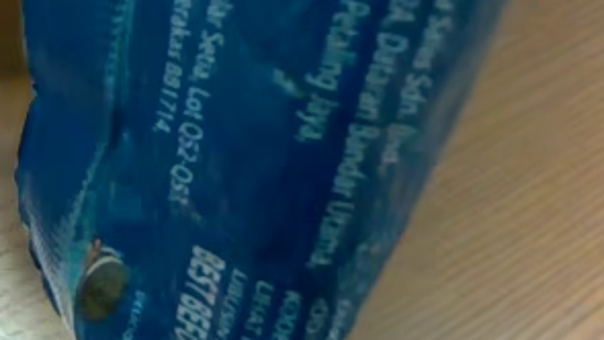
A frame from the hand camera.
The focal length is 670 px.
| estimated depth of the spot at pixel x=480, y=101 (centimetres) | 23 |
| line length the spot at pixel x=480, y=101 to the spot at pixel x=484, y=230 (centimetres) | 5 |
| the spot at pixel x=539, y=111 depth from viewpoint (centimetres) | 25 |
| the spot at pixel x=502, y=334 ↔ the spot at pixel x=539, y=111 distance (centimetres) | 9 |
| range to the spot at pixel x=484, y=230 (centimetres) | 25 |
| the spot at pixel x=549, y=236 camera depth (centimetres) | 27 |
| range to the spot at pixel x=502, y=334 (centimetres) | 27 |
